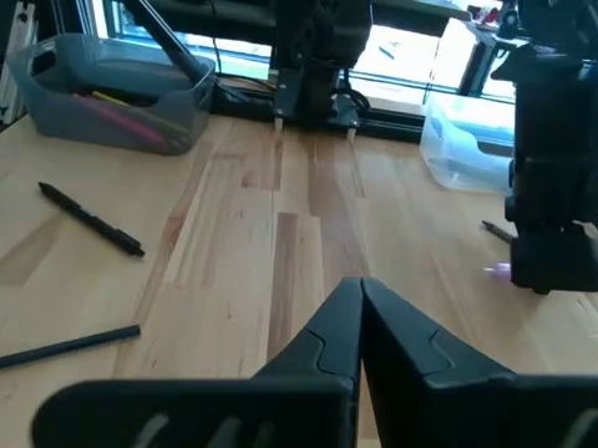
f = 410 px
Prompt: Quick check: how far is pixel (219, 178) from pixel (338, 49)?
Options: 232 mm | 122 mm
Response: 232 mm

Prompt: Quick check: how far is pixel (500, 200) from pixel (384, 383)?
Options: 843 mm | 2354 mm | 504 mm | 1409 mm
Response: 504 mm

Prompt: Quick check: how far is pixel (153, 42) from pixel (150, 276)?
Options: 531 mm | 374 mm
Response: 374 mm

Prompt: Under 200 mm from the camera, pixel (150, 276)?
Options: Yes | No
Response: No

